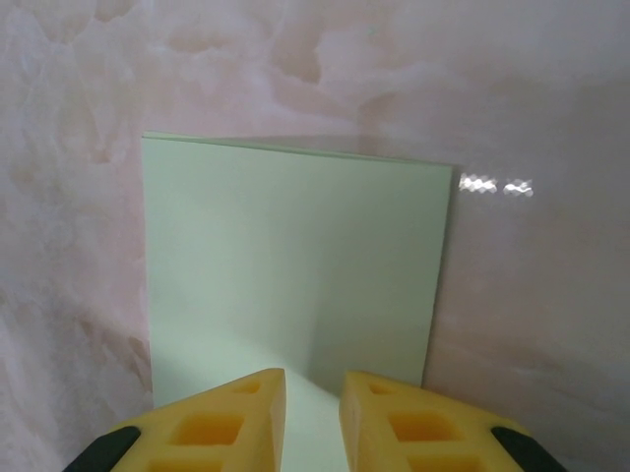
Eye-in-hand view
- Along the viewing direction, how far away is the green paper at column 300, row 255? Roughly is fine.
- 9 cm, roughly.
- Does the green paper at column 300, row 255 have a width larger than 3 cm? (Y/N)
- Y
